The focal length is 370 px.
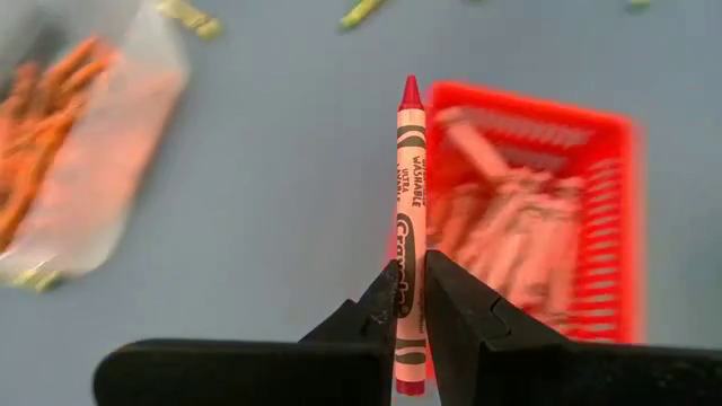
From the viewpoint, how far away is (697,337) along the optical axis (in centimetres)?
21.4

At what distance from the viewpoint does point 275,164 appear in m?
0.254

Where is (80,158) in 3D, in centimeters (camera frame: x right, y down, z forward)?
(-15.7, -2.7, 20.0)

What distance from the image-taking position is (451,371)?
6.8 cm

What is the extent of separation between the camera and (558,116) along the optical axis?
0.660 ft

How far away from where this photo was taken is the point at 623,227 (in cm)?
18.1

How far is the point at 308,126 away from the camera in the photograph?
0.867 feet

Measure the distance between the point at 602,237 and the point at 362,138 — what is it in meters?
0.159

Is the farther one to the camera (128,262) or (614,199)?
(128,262)

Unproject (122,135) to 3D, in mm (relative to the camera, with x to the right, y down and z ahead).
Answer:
(-148, -43, 222)

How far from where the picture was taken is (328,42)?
29.1 cm

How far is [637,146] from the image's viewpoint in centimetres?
25.7

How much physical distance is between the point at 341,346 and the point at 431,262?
0.201ft

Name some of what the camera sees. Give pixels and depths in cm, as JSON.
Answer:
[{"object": "red crayon", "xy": [411, 203], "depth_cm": 10.5}]

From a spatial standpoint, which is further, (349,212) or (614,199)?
(349,212)

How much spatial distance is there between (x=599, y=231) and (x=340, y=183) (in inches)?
6.14

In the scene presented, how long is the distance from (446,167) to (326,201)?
0.266 feet

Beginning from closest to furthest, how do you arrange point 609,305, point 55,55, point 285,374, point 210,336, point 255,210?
point 285,374, point 609,305, point 210,336, point 255,210, point 55,55
